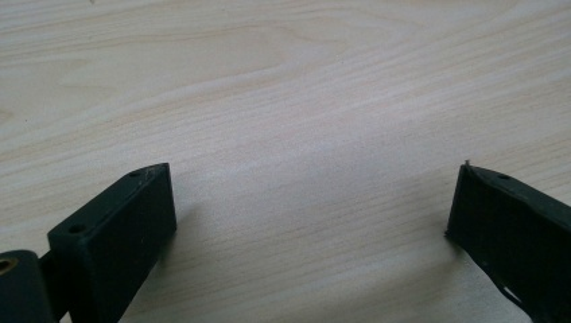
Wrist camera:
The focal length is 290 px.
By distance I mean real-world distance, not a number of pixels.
Q: What distance is there between point (393, 59) and point (282, 290)? No need to be exact. Spell it out.
A: eleven centimetres
Q: Please compute the straight-line distance between point (259, 225) and point (463, 127). No need to be exact. Spell it out.
A: nine centimetres
Q: For this image, determine the depth of point (233, 198). No need to be exact. Spell it out.
A: eleven centimetres
Q: What is the depth value of point (463, 127)? No need to be exact. Spell it out.
A: twelve centimetres
Q: Estimate depth: point (393, 59). No need to be exact. Spell it out.
A: thirteen centimetres
Q: If you measured straight from point (519, 174) to point (241, 308) with a ruler, what would you get? No need to be exact. Spell it out.
A: eleven centimetres
